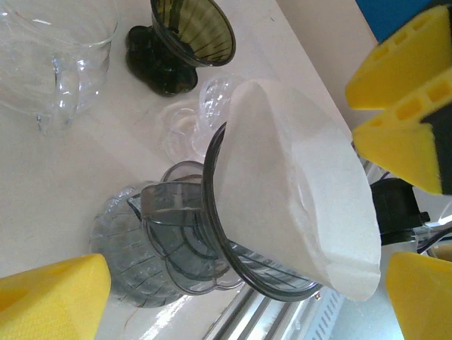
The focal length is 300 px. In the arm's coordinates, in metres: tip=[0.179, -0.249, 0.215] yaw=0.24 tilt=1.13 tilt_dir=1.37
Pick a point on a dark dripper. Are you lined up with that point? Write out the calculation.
Dark dripper: pixel (185, 33)
Spot straight below the gripper: (71, 302)
Error right in the picture ≈ 0.041 m
Error up in the picture ≈ 0.295 m
Picture right, in the arm's axes = (cos(yaw), sin(yaw)) = (cos(0.24), sin(0.24)) = (0.971, 0.238)
Picture up, in the arm's axes = (-sin(yaw), cos(yaw)) = (-0.238, 0.971)
Move = error right × picture right + error up × picture up = 0.041 × (0.971, 0.238) + 0.295 × (-0.238, 0.971) = (-0.030, 0.296) m
Target = tip + move = (0.179, -0.249) + (-0.030, 0.296) = (0.149, 0.047) m
Length of the move = √((-0.030)² + 0.296²) = 0.298 m
Lined up (within 0.02 m)? 0.298 ≥ 0.02, so no
